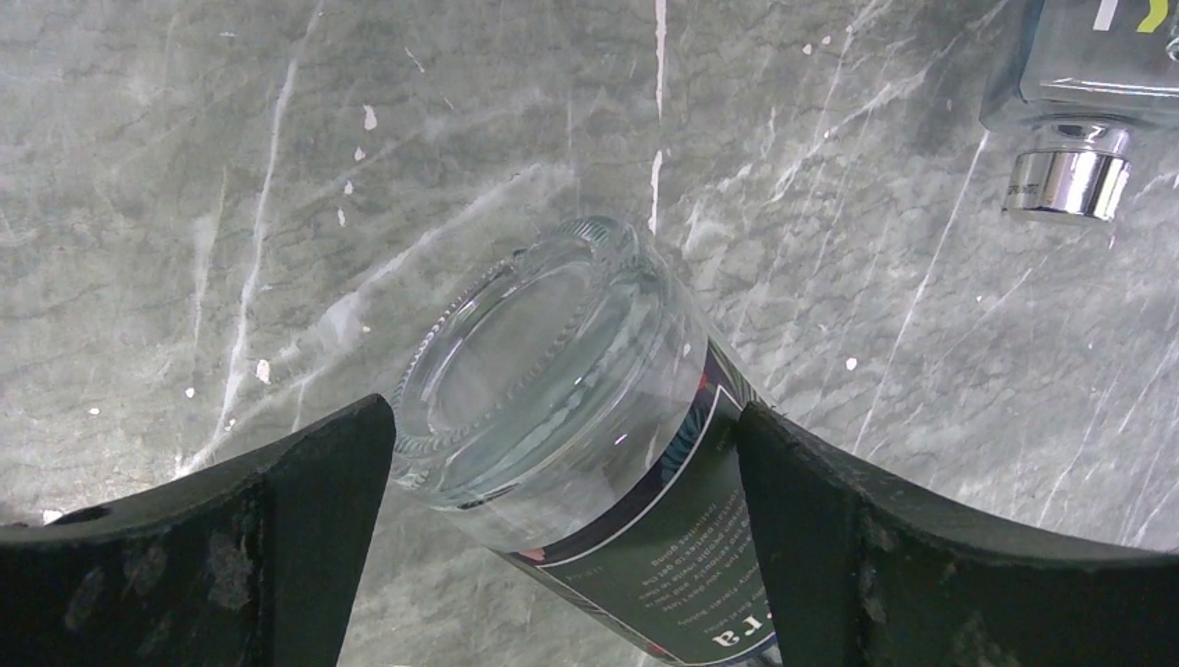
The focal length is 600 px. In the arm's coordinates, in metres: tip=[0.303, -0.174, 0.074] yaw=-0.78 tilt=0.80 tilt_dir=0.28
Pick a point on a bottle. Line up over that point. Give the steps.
Bottle: pixel (574, 392)
Going straight down, the gripper lands at: (563, 407)
Offset right in the picture ~ -0.005 m
Offset up in the picture ~ 0.009 m
Picture right, in the arm's axes = (cos(yaw), sin(yaw)) = (cos(-0.78), sin(-0.78)) = (0.711, -0.703)
Picture up, in the arm's axes = (-sin(yaw), cos(yaw)) = (0.703, 0.711)
Move = offset right * picture right + offset up * picture up = -0.005 * (0.711, -0.703) + 0.009 * (0.703, 0.711) = (0.003, 0.010) m
Target = tip + move = (0.303, -0.174) + (0.003, 0.010) = (0.306, -0.164) m
Length of the move = sqrt(0.003**2 + 0.010**2) = 0.010 m
Already lined up (within 0.02 m)? 0.010 < 0.02, so yes
